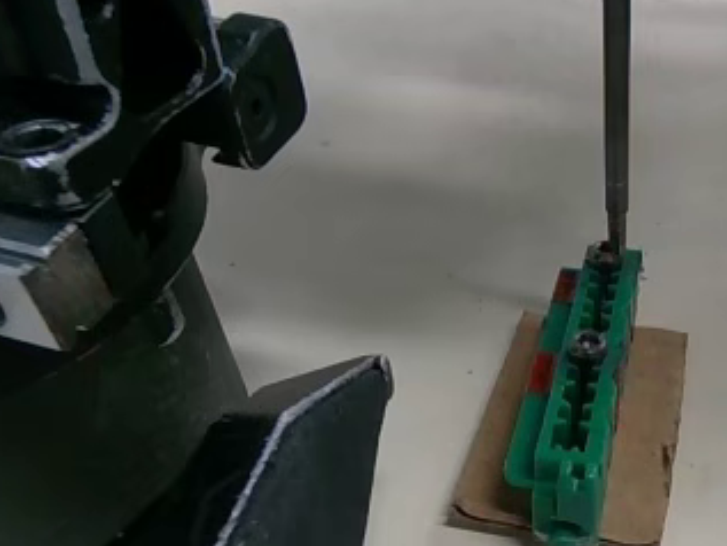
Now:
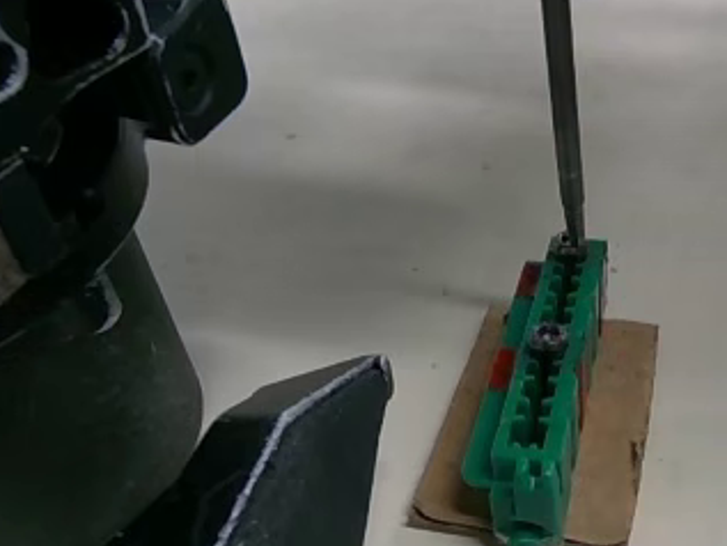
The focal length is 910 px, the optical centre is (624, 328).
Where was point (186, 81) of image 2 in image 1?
[254, 110]
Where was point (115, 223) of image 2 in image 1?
[181, 242]
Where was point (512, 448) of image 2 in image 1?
[555, 451]
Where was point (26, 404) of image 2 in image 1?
[98, 413]
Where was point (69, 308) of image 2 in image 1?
[138, 323]
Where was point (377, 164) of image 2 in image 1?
[409, 170]
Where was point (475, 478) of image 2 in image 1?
[518, 478]
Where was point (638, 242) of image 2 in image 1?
[668, 247]
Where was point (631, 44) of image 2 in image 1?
[655, 50]
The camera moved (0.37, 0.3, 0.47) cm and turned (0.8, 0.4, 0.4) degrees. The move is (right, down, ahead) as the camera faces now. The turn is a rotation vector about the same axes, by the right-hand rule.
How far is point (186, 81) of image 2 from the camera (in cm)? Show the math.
In image 1: (254, 110)
Lens distortion: small
Corrected for the turn = (254, 110) rotated by (-0.8, -0.4, -0.4) degrees = (246, 125)
Shift in x = 246 − 186 = 60 px
Pixels from centre = 246 − 624 = -378 px
Depth = (focal length × move right − pixels from centre × move ahead) ÷ shift = (910 × 0.37 − (-378) × 0.47) ÷ 60 = (336.7 − (-177.66)) ÷ 60 = 514.36 ÷ 60 = 8.6 cm
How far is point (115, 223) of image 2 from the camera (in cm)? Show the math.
In image 1: (181, 242)
Lens distortion: small
Corrected for the turn = (181, 242) rotated by (-0.8, -0.4, -0.4) degrees = (173, 258)
Shift in x = 173 − 115 = 58 px
Pixels from centre = 173 − 624 = -451 px
Depth = (focal length × move right − pixels from centre × move ahead) ÷ shift = (910 × 0.37 − (-451) × 0.47) ÷ 58 = (336.7 − (-211.97)) ÷ 58 = 548.67 ÷ 58 = 9.5 cm
